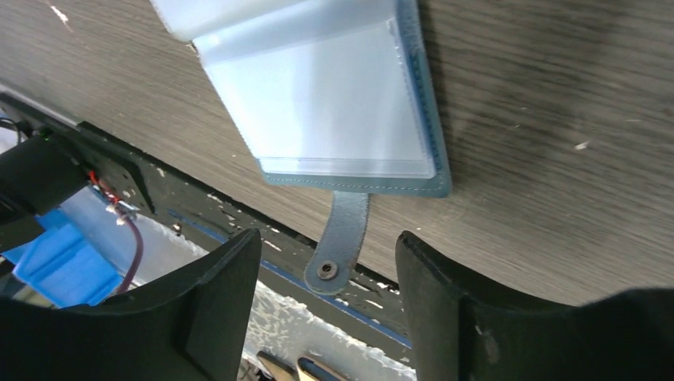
Comparing the spot at pixel (118, 107) and the spot at pixel (656, 173), the more distant object is the spot at pixel (118, 107).
The z-distance from the camera to the spot at pixel (469, 29) is 0.10 m.
Out of the spot at pixel (253, 327) and the spot at pixel (332, 297), closest to the camera is the spot at pixel (332, 297).
